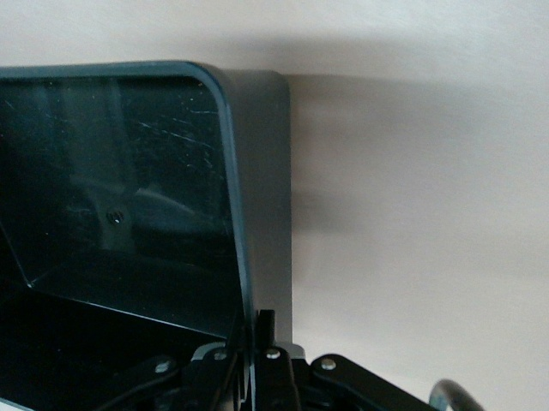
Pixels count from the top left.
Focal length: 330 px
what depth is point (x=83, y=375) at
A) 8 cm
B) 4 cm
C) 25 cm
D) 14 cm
C

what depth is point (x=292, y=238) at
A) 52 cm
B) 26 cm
B

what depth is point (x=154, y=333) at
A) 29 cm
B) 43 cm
A

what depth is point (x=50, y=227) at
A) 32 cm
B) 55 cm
A

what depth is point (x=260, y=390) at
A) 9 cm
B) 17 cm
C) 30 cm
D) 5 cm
A

